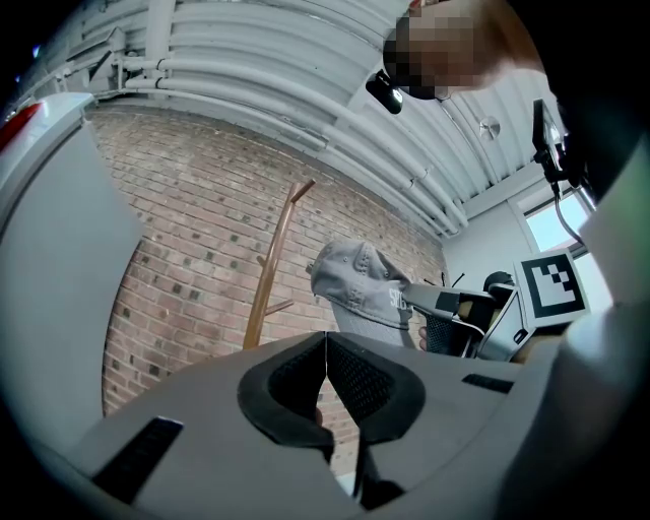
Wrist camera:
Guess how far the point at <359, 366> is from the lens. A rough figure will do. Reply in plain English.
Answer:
Relative to the camera, the point at <359, 366> sits at a depth of 72 millimeters.
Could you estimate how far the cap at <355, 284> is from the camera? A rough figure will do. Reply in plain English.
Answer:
The range from the camera to the cap at <355, 284> is 177 millimeters.
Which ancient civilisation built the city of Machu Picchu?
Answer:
The Inca civilisation
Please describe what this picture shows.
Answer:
The picture shows a wide-angle view from a gripper with black jaws near a grey cap, with a wooden post with pegs, a brick wall, a white ceiling with pipes and a person in dark clothing also in view.
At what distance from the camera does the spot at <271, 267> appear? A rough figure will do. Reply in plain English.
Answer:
From where the picture was taken, the spot at <271, 267> is about 356 millimeters away.
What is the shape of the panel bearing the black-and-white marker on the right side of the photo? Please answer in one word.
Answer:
Square
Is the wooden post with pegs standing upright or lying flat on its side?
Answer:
The wooden post is standing upright, although it appears tilted in this view.
